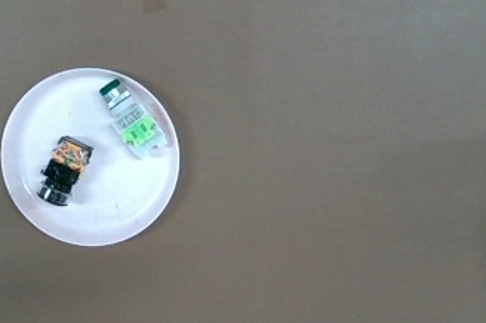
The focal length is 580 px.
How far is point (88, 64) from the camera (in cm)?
59.3
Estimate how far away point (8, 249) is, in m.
0.619
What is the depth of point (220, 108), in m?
0.595
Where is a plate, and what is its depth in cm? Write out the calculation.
Location: (123, 193)
Edge pixels: (2, 157), (180, 157)
Size in the image = 180 - 2 = 178 px
Actual size ≈ 18.5 cm
Depth = focal length × actual size / size in the image = 580 × 18.5 / 178 = 60.3 cm
